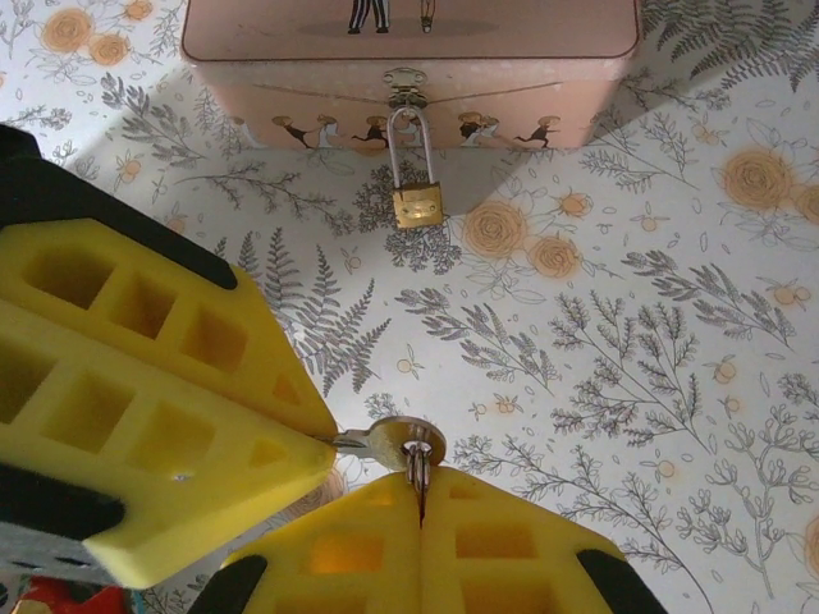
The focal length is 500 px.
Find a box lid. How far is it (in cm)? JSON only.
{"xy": [279, 31], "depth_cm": 26.4}
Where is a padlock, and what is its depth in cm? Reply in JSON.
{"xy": [419, 205], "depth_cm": 30.6}
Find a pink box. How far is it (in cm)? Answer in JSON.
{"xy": [518, 73], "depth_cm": 25.8}
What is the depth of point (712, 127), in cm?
33.0
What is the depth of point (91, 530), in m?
0.06
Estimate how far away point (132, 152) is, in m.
0.35
